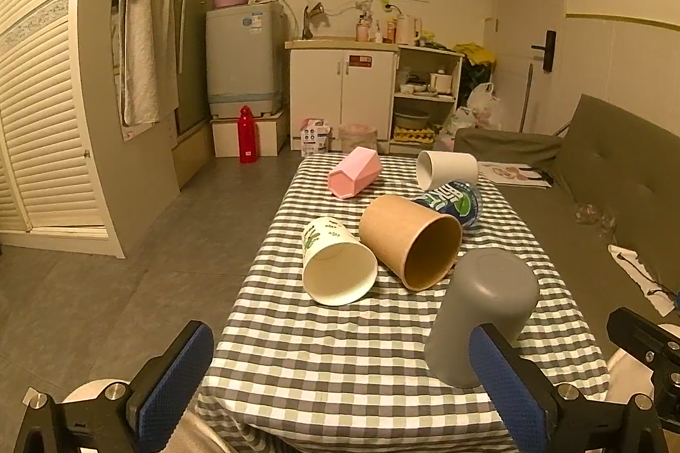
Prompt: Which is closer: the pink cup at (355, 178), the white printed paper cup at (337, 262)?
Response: The white printed paper cup

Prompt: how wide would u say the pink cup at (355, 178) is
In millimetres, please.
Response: About 58 mm

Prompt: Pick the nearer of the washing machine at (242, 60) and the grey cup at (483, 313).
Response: The grey cup

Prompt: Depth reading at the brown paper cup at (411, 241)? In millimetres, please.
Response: About 284 mm

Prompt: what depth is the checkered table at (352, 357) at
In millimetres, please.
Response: About 249 mm

